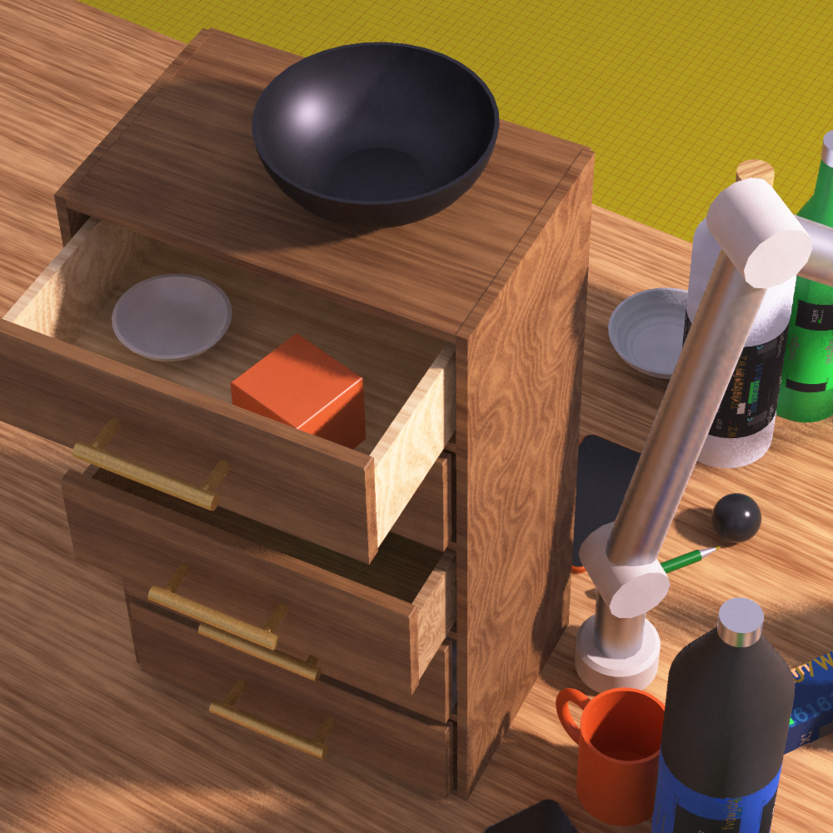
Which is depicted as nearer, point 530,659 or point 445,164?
point 445,164

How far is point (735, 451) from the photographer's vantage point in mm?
2032

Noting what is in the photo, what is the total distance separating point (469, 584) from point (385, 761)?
0.255 metres

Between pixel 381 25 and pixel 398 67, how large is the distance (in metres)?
2.155

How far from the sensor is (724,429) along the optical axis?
79.17 inches

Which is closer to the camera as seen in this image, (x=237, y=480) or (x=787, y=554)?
(x=237, y=480)

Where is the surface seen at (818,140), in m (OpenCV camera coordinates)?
(0.603, -0.414, 3.469)

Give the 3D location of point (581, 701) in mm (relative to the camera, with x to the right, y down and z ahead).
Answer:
(127, 221, 1791)

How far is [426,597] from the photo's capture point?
62.69 inches

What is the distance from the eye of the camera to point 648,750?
1829 millimetres

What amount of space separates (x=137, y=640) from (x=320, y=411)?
0.482m

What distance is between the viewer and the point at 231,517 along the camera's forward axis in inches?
68.40

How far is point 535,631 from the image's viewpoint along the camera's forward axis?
6.036ft

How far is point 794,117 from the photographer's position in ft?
11.503

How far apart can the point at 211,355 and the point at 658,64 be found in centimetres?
215.2

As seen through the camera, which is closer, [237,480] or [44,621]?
[237,480]

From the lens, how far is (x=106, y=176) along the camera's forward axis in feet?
5.056
